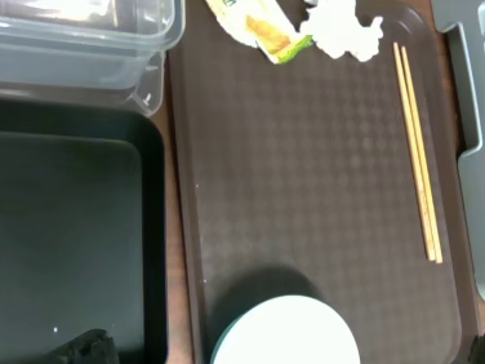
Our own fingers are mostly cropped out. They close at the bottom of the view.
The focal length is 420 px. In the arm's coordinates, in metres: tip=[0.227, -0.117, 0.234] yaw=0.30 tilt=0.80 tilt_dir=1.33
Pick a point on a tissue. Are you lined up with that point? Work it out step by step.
Tissue: at (339, 36)
Where the gripper would land, going straight down: (138, 309)
Gap right in the picture ≈ 0.161 m
Gap up in the picture ≈ 0.255 m
Picture right, in the arm's axes = (cos(yaw), sin(yaw)) = (cos(0.30), sin(0.30)) = (0.955, 0.296)
Picture up, in the arm's axes = (-sin(yaw), cos(yaw)) = (-0.296, 0.955)
Move = gap right × picture right + gap up × picture up = 0.161 × (0.955, 0.296) + 0.255 × (-0.296, 0.955) = (0.078, 0.291) m
New position = tip + move = (0.227, -0.117) + (0.078, 0.291) = (0.305, 0.174) m
Length of the move = √(0.078² + 0.291²) = 0.301 m
Lined up (within 0.02 m)? 0.301 ≥ 0.02, so no
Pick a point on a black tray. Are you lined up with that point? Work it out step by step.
Black tray: at (22, 183)
Where the gripper would land, going straight down: (138, 309)
Gap right in the picture ≈ -0.082 m
Gap up in the picture ≈ 0.084 m
Picture right, in the arm's axes = (cos(yaw), sin(yaw)) = (cos(0.30), sin(0.30)) = (0.955, 0.296)
Picture up, in the arm's axes = (-sin(yaw), cos(yaw)) = (-0.296, 0.955)
Move = gap right × picture right + gap up × picture up = -0.082 × (0.955, 0.296) + 0.084 × (-0.296, 0.955) = (-0.103, 0.056) m
New position = tip + move = (0.227, -0.117) + (-0.103, 0.056) = (0.124, -0.061) m
Length of the move = √((-0.103)² + 0.056²) = 0.117 m
Lined up (within 0.02 m)? 0.117 ≥ 0.02, so no
